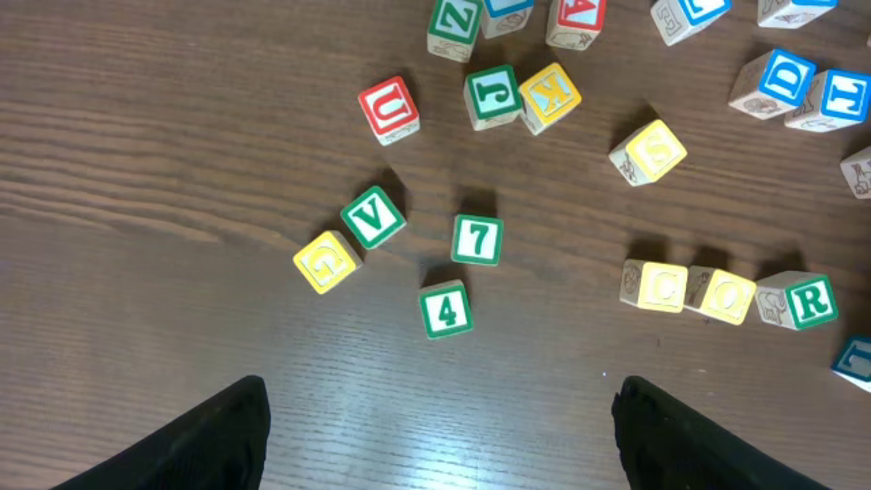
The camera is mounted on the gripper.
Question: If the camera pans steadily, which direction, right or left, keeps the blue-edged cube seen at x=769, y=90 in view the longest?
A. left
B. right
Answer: B

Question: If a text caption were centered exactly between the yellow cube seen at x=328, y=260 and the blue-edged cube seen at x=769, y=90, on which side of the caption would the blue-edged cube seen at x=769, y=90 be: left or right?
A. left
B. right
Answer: B

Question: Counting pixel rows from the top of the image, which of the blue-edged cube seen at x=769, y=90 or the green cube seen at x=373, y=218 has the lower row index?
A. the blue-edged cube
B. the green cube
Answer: A

